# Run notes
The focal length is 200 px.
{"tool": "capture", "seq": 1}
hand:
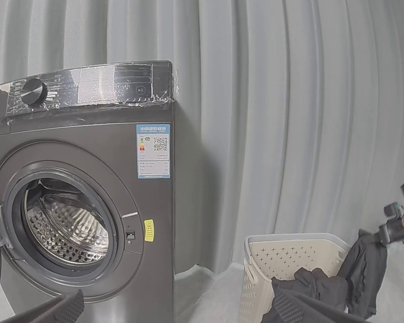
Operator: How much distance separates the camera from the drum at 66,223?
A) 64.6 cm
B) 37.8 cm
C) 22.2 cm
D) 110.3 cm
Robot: A
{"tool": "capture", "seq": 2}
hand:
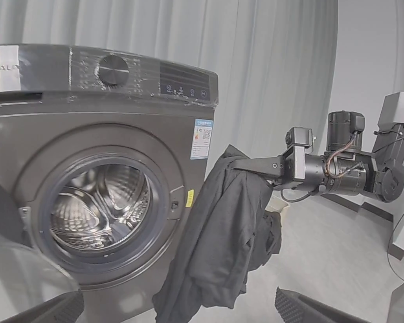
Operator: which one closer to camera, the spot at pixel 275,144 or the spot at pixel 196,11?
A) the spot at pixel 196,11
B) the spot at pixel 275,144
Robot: A
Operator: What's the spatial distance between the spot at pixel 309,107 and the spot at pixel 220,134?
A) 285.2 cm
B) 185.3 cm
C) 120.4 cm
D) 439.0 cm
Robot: C
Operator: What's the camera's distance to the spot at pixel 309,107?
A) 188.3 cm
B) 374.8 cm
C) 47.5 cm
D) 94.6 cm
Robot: A
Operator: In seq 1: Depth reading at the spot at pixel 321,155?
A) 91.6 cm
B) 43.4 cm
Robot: A
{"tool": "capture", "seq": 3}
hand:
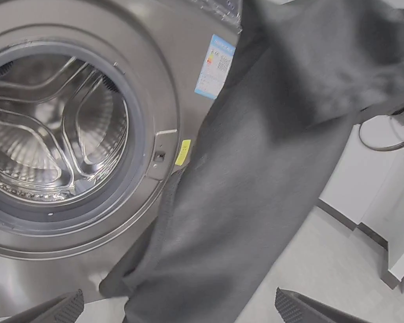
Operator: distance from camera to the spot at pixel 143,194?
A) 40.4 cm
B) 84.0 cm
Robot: A
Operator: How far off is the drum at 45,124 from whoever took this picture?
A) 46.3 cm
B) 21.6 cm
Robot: A
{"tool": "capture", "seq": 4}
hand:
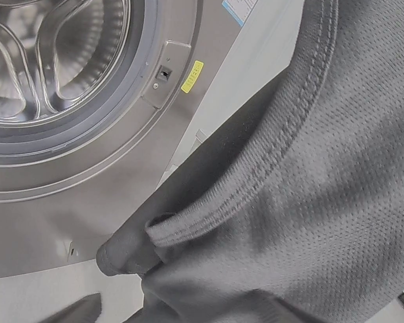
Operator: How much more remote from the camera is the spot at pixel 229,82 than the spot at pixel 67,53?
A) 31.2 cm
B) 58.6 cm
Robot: B
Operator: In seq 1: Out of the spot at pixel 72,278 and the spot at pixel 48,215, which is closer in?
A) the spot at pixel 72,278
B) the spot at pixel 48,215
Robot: A
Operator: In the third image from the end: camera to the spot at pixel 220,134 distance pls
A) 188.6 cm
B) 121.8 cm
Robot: B
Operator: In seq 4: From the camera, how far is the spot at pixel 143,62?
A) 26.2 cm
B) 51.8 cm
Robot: A
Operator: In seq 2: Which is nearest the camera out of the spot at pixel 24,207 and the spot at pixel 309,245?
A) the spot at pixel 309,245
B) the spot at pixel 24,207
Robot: B
